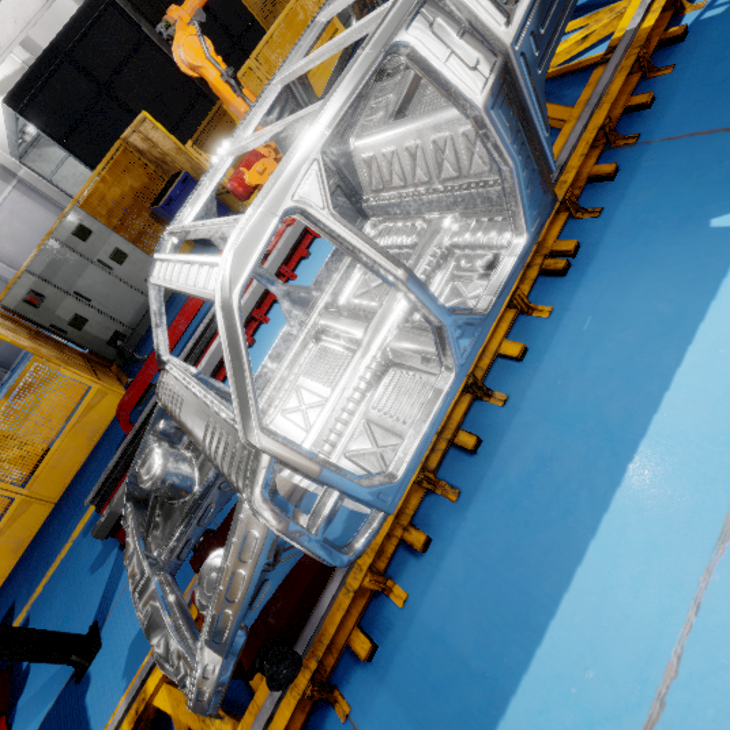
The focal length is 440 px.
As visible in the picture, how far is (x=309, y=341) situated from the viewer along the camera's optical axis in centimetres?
373

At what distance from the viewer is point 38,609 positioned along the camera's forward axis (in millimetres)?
5426

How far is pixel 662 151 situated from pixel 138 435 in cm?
588

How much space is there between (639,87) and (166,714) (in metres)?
5.84

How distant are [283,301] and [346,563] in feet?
7.02

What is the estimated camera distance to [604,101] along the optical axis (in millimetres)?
3147

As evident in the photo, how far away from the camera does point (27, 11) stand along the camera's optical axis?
3123 millimetres

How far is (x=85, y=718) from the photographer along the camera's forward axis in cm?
382

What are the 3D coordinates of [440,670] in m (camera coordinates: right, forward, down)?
(0.37, 2.26, 1.52)

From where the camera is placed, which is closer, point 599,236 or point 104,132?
point 599,236

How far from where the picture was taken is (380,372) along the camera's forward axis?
3.03m

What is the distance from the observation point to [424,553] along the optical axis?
2.61m

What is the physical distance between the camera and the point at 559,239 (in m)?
3.09

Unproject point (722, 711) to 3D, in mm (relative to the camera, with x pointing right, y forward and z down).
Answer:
(1243, 1655, 1207)

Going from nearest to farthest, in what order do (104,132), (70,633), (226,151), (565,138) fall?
(226,151), (565,138), (70,633), (104,132)

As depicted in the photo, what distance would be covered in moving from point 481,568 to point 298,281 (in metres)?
3.86

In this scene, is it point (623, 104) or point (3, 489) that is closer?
point (623, 104)

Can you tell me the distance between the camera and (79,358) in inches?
312

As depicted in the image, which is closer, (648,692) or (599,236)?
(648,692)

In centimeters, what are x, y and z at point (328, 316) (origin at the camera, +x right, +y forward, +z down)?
(-32, 371, -42)

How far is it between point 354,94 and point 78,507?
6876mm

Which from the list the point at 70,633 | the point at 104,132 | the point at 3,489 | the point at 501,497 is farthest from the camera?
the point at 104,132

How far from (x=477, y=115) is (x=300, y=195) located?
99 cm
